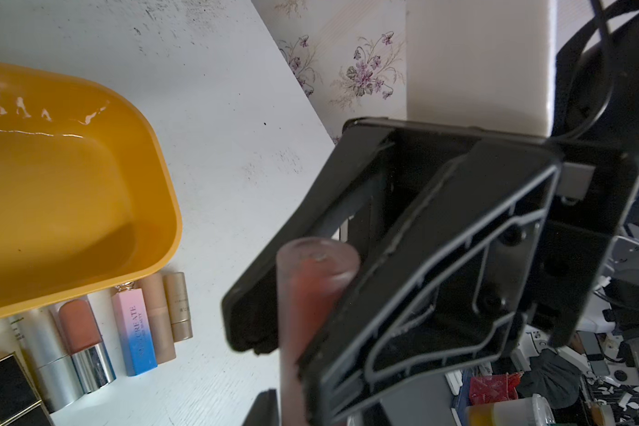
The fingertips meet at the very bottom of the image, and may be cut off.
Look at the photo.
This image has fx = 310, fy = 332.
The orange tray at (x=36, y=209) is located 30.3 centimeters from the end effector's fingertips.
